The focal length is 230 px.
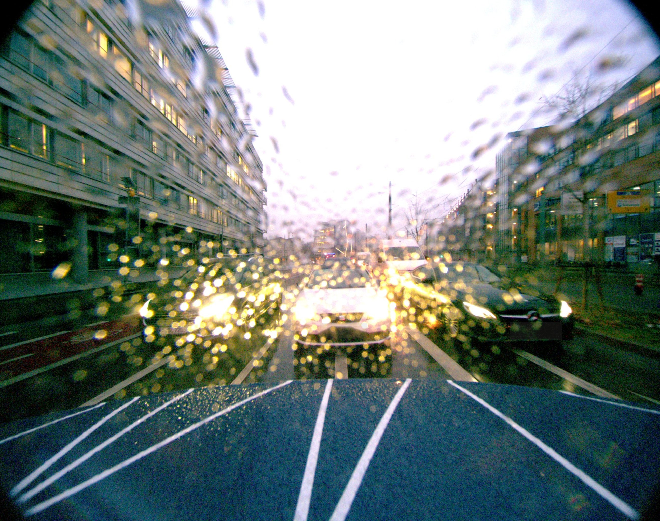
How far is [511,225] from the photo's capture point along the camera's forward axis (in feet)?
180

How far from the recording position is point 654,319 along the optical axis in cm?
623

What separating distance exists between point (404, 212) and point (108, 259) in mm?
19455

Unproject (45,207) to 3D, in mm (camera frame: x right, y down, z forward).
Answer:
(-13129, -2552, 10659)

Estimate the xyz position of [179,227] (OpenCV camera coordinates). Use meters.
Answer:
(-12.32, -2.89, 18.77)

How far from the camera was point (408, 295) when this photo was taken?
649 cm

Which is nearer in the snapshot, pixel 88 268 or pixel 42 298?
pixel 42 298

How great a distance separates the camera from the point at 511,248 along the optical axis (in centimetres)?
5201

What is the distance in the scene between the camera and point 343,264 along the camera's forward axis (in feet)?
40.6

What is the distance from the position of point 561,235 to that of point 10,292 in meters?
61.7

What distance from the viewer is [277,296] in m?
7.30

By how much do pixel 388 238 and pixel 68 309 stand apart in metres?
26.1

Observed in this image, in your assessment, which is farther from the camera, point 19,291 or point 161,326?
point 19,291

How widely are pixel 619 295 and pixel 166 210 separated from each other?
26041mm

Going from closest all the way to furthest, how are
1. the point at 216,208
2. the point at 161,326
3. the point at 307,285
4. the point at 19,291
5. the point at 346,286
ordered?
1. the point at 161,326
2. the point at 307,285
3. the point at 346,286
4. the point at 19,291
5. the point at 216,208

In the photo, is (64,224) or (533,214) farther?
(533,214)

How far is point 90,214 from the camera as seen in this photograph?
499 inches

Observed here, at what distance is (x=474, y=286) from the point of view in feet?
18.6

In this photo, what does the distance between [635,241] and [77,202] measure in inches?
2109

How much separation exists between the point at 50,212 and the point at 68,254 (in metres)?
2.02

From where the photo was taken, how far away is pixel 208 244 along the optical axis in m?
25.6

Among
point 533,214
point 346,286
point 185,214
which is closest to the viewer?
point 346,286

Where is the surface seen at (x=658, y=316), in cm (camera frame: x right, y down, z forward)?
(951, 155, 673)
